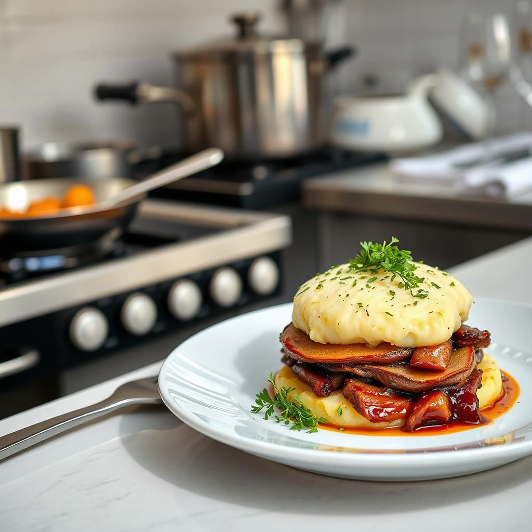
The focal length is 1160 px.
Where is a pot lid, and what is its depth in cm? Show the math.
Position in the image: (247, 41)
Endpoints: (174, 52), (318, 42)
Apparent span = sqrt((318 - 174)^2 + (52 - 42)^2) = 144 px
Actual span: about 23.8 cm
Distance = focal length * actual span / apparent span = 1160 * 23.8 / 144 = 191.7 cm
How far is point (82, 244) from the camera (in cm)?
147.8
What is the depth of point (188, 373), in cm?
93.7
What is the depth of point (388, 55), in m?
2.417
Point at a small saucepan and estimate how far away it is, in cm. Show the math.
Position in the image: (85, 159)
Endpoints: (25, 162), (160, 154)
Apparent span = sqrt((160 - 25)^2 + (162 - 154)^2) = 135 px
Actual span: about 20.5 cm
Distance = focal length * actual span / apparent span = 1160 * 20.5 / 135 = 176.1 cm
